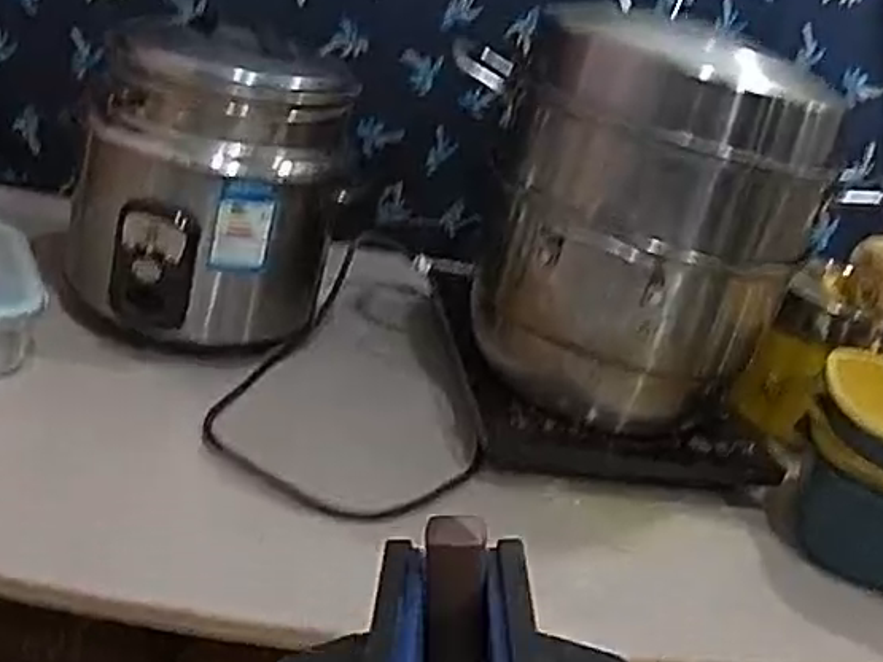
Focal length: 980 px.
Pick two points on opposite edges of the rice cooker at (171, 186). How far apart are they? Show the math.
Physical size: about 22.0 cm
Opposite edges: (81, 171), (333, 214)
Size in pixels = sqrt((333 - 81)^2 + (214 - 171)^2) = 256 px
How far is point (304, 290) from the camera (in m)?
0.876
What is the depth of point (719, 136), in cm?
69.3
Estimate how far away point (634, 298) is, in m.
0.742
